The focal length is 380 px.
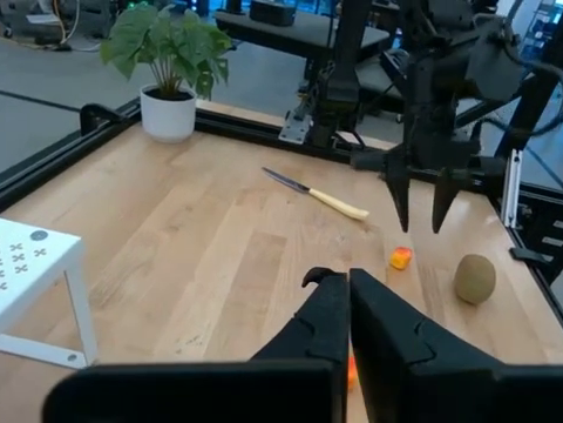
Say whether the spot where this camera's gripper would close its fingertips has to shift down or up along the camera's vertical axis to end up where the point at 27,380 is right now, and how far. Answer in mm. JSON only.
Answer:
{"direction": "down", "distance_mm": 117}

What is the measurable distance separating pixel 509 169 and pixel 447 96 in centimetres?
39.6

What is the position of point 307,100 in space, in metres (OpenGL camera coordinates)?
(0.053, 0.217, -0.743)

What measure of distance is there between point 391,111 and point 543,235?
540mm

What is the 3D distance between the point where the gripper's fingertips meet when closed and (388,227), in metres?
0.508

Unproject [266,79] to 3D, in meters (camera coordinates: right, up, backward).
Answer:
(-0.139, 1.320, -3.825)

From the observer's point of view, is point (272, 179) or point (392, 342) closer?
point (392, 342)

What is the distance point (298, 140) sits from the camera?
77.1 centimetres

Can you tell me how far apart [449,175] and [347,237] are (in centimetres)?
17.5

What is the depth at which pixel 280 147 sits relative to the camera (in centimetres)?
77.0

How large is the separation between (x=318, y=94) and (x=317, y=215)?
254 mm

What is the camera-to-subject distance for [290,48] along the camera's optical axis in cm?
112.8

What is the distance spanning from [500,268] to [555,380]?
596mm

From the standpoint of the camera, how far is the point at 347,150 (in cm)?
76.9

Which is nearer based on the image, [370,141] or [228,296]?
[228,296]

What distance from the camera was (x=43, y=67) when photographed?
11.297ft

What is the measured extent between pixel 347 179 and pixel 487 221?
0.863ft

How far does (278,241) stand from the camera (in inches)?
20.52

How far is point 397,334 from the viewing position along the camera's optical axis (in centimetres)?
6.6

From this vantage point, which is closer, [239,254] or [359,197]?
[239,254]

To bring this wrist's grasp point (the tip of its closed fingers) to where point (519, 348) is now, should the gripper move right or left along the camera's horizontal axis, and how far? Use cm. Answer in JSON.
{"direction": "right", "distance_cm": 25.7}

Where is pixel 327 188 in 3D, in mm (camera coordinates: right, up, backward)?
(83, 40, -665)

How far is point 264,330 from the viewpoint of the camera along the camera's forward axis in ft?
1.294

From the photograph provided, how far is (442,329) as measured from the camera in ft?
0.222

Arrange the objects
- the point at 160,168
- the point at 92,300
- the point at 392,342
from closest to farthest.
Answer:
the point at 392,342
the point at 92,300
the point at 160,168

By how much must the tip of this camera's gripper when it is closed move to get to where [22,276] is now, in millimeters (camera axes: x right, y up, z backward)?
(-171, -18, -126)

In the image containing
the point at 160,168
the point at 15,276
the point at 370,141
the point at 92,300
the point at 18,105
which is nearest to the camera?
the point at 15,276
